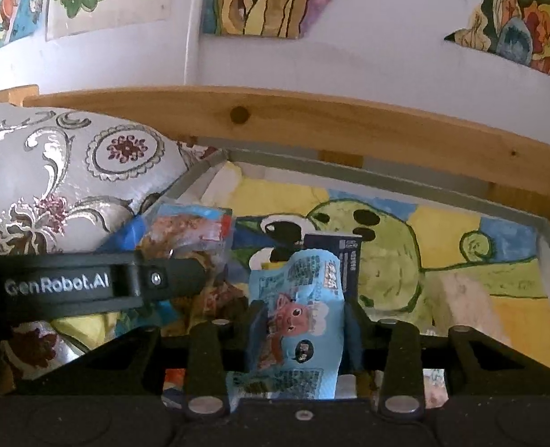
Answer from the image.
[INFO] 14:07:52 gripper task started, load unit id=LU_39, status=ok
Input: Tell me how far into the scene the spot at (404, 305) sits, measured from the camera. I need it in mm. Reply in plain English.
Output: Somewhere near 223 millimeters.
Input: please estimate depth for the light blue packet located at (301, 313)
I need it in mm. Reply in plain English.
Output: Roughly 125 millimeters.
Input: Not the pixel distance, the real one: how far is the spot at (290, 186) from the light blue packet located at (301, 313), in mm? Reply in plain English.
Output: Best guess: 224 millimeters.
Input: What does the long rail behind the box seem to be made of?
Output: The rail seems to be made of wood.
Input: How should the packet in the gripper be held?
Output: Gently, without crushing it.
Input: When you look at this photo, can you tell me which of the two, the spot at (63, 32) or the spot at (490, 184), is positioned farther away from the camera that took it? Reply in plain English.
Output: The spot at (63, 32) lies farther out.
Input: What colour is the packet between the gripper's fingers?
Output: The packet is mostly light blue.
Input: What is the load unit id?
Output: LU_39
